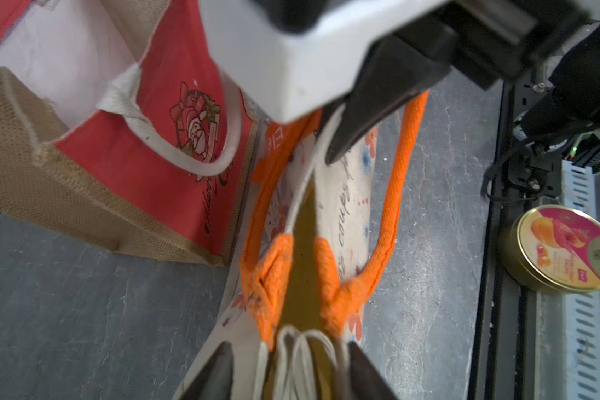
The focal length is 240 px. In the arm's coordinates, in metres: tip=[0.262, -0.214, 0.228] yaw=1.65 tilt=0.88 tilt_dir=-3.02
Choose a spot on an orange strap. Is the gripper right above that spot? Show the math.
Orange strap: at (259, 294)
Where the gripper would land: (298, 331)
Error right in the image ≈ -0.013 m
Error up in the image ≈ 0.019 m
Image right, in the arm's axes = (cos(yaw), sin(yaw)) = (cos(1.65), sin(1.65)) = (-0.079, 0.997)
Image up, in the arm's axes = (-sin(yaw), cos(yaw)) = (-0.997, -0.079)
Move = error right · image right + error up · image up = -0.013 · (-0.079, 0.997) + 0.019 · (-0.997, -0.079) = (-0.018, -0.014) m
Goal = tip + move = (0.262, -0.214) + (-0.018, -0.014) = (0.244, -0.228) m
Distance to move = √((-0.018)² + (-0.014)²) = 0.023 m
Lined up (within 0.02 m)? 0.023 ≥ 0.02, so no
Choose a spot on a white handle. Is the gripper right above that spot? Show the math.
White handle: at (118, 102)
Where the gripper would land: (298, 331)
Error right in the image ≈ -0.099 m
Error up in the image ≈ 0.118 m
Image right, in the arm's axes = (cos(yaw), sin(yaw)) = (cos(1.65), sin(1.65)) = (-0.079, 0.997)
Image up, in the arm's axes = (-sin(yaw), cos(yaw)) = (-0.997, -0.079)
Move = error right · image right + error up · image up = -0.099 · (-0.079, 0.997) + 0.118 · (-0.997, -0.079) = (-0.110, -0.108) m
Goal = tip + move = (0.262, -0.214) + (-0.110, -0.108) = (0.152, -0.322) m
Distance to move = √((-0.110)² + (-0.108)²) = 0.154 m
Lined up (within 0.02 m)? 0.154 ≥ 0.02, so no
